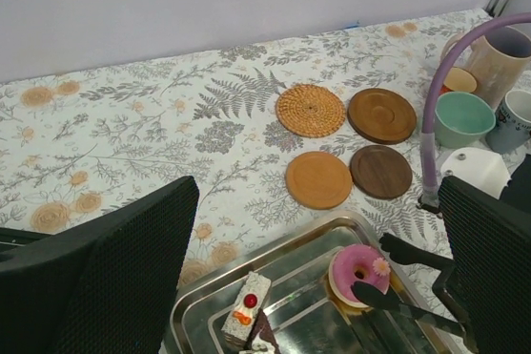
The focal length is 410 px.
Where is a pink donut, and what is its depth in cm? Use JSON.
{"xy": [358, 263], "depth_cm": 45.9}
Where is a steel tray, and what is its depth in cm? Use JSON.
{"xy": [316, 325], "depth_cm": 43.8}
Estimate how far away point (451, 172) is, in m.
0.299
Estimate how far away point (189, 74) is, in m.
0.646
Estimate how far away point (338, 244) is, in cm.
50.1
